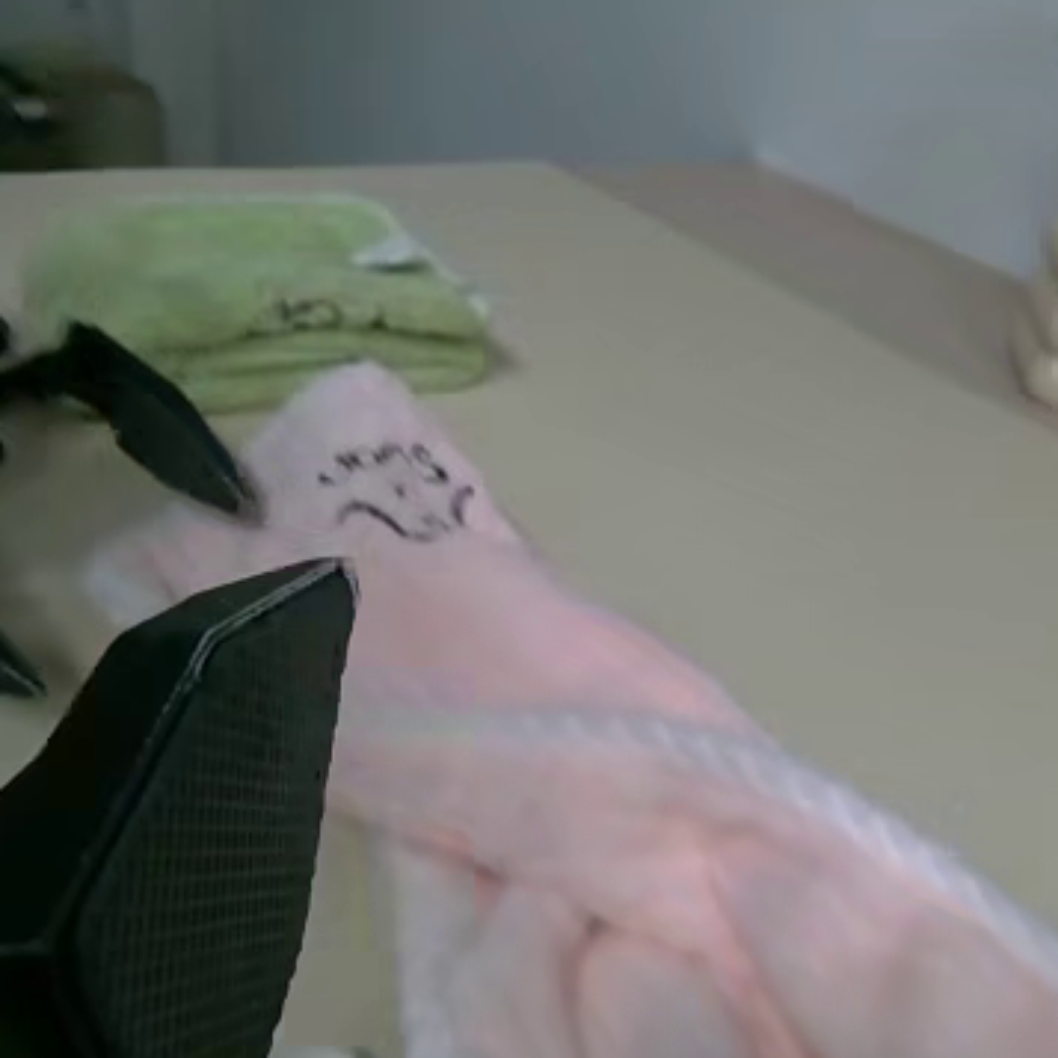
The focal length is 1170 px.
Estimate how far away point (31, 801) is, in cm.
6.3
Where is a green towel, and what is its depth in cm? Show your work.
Pixel: (238, 294)
Endpoints: (28, 305), (481, 305)
Size in pixels = 481 − 28 = 453 px
Actual size ≈ 17.0 cm
Distance from the camera = focal length × actual size ÷ size in pixels = 1170 × 17.0 ÷ 453 = 43.9 cm
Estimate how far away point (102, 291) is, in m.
0.437
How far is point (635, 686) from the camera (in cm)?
30.9
